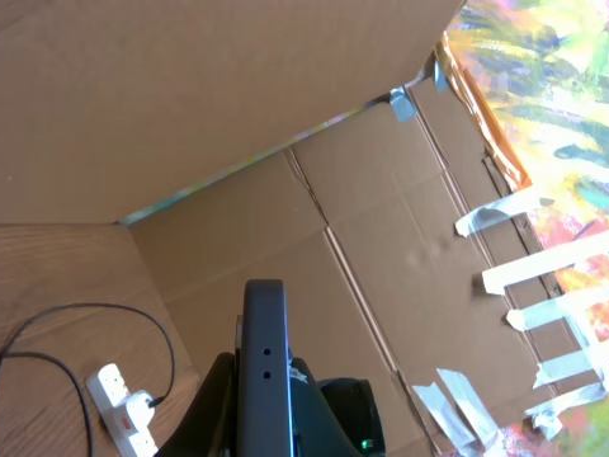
Operator: Compute the depth of the spot at (312, 133) in camera coordinates. In centimeters, please. Tell me briefly.
Robot: Close to 99.8cm.
Operator: Who is nearer to the camera, the spot at (369, 22) or the spot at (118, 371)? Answer in a sentence.
Robot: The spot at (369, 22) is nearer the lens.
Operator: how far apart the spot at (424, 378) and the spot at (312, 133)
In centimeters, please. Tell me briefly.
Robot: About 63.9cm.
Operator: For this image, determine the depth of the spot at (553, 198). In centimeters, please. Tell me briefly.
Robot: Somewhere near 99.3cm.
Operator: What's the as-the-crow-flies distance from the spot at (193, 310) to the spot at (118, 371)? In centimeters, please. Tell me briefly.
Robot: About 32.9cm apart.
